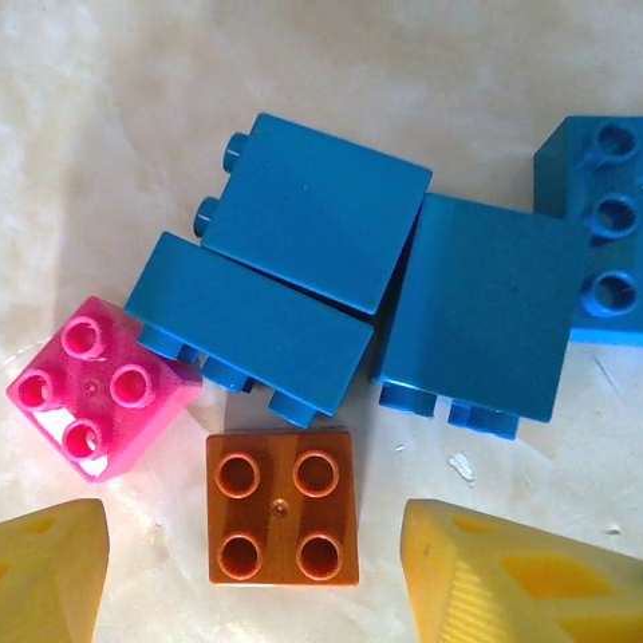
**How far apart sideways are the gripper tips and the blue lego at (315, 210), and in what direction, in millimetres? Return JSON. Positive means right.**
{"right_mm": 12}

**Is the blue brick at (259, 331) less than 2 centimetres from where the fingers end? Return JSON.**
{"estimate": false}

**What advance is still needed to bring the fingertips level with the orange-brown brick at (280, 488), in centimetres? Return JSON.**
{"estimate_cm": 1.7}

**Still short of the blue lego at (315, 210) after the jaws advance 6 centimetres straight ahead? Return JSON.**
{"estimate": false}

